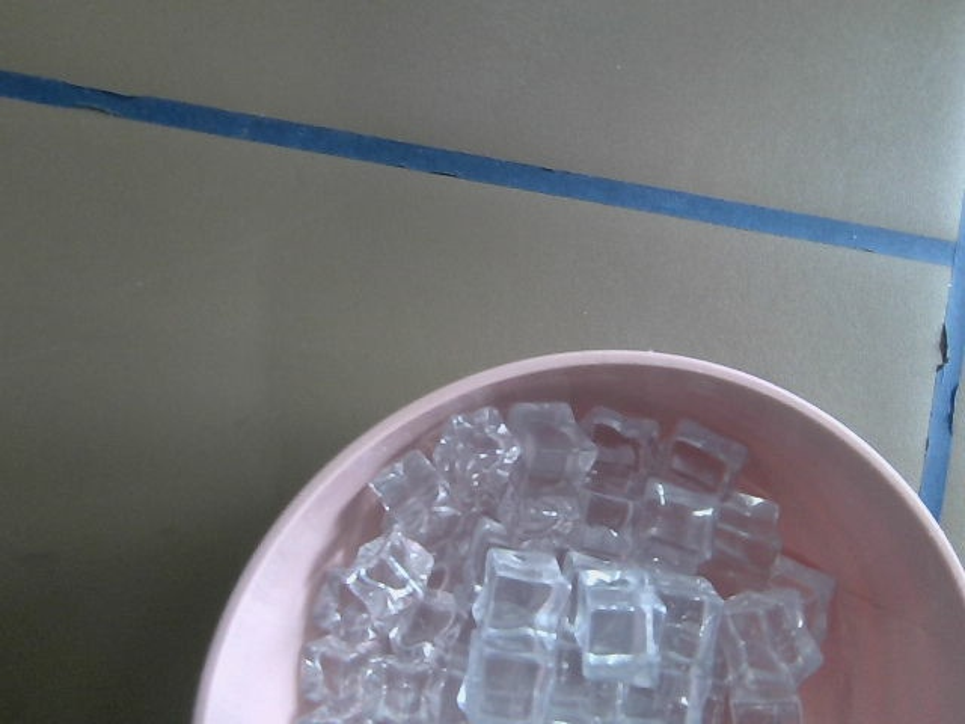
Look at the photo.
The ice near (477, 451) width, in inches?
roughly 1.0 inches

